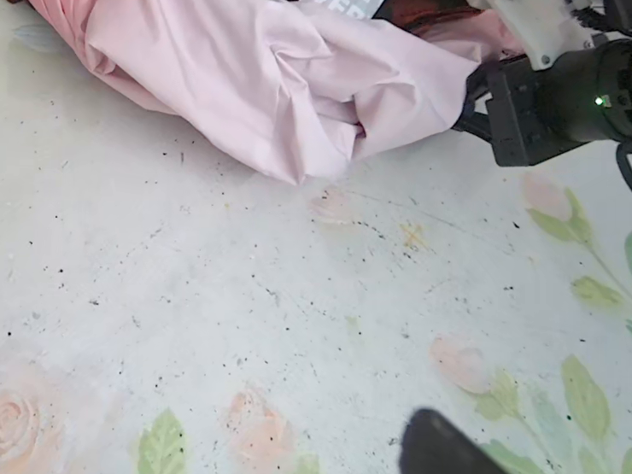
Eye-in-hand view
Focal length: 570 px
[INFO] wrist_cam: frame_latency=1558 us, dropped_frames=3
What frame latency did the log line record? The log line recorded a frame latency of 1558 us.
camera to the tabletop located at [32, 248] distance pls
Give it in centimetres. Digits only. 37.0
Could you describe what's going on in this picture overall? A pale surface printed with soft flowers fills most of the view and is scattered with small dark specks. A crumpled pink cloth or garment lies across the top, with black and white mechanical parts beside it at the upper right. A blurry dark object pokes in at the bottom edge.
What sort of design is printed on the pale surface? It has a faded floral design of peach-pink blooms and green leaves.
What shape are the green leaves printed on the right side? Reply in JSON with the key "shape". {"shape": "oval with pointed tips"}
